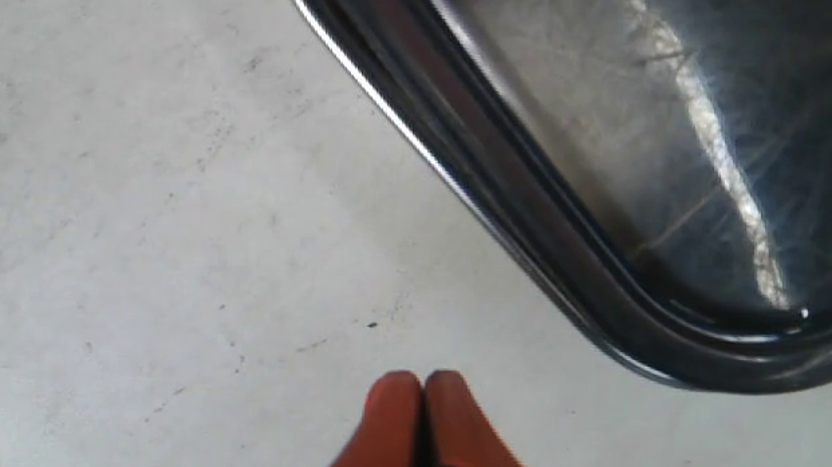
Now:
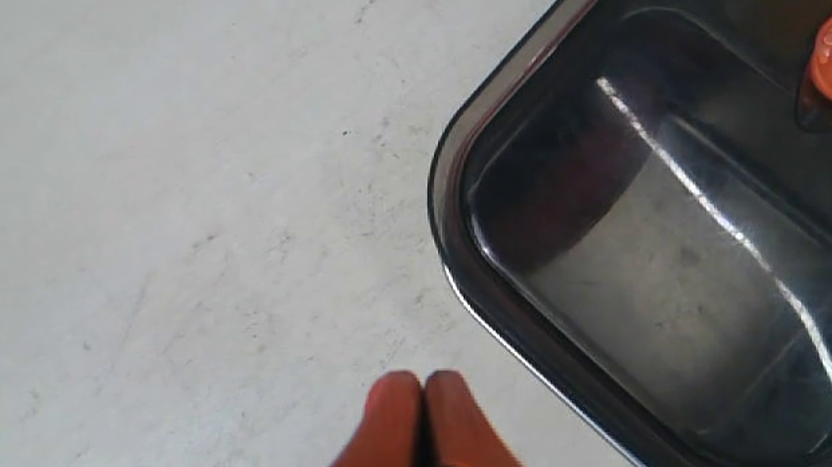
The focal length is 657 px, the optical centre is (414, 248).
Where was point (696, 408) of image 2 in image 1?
[638, 222]
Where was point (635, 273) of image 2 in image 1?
[576, 31]
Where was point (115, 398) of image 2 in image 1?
out of view
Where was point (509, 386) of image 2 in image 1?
[390, 195]
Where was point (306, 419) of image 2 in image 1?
[84, 244]
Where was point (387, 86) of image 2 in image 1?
out of view
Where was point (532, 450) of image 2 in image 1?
[419, 281]
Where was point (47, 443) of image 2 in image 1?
out of view
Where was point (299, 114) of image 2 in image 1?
out of view
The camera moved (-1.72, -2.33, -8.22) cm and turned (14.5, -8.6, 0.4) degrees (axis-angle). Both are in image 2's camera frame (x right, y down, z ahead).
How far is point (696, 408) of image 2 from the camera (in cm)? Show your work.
Same point in image 1: (638, 222)
Lens distortion: small
Without the rotation = (638, 222) rotated by (-14.5, 8.6, -0.4) degrees = (763, 393)
Disparity in x = 763 - 696 = 67 px
Pixels from centre = 763 - 414 = 349 px
Depth = (focal length * move right - pixels from centre * move ahead) / disparity = (657 * (-1.72) - 349 * (-8.22)) / 67 = (-1130.04 - (-2868.78)) / 67 = 1738.74 / 67 = 26.0 cm
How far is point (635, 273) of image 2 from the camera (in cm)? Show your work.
Same point in image 1: (576, 31)
Lens distortion: small
Without the rotation = (576, 31) rotated by (-14.5, 8.6, -0.4) degrees = (674, 197)
Disparity in y = 197 - 273 = -76 px
Pixels from centre = 197 - 248 = -51 px
Depth = (focal length * move down - pixels from centre * move ahead) / disparity = (657 * (-2.33) - (-51) * (-8.22)) / (-76) = (-1530.81 - 419.22) / (-76) = -1950.03 / (-76) = 25.7 cm
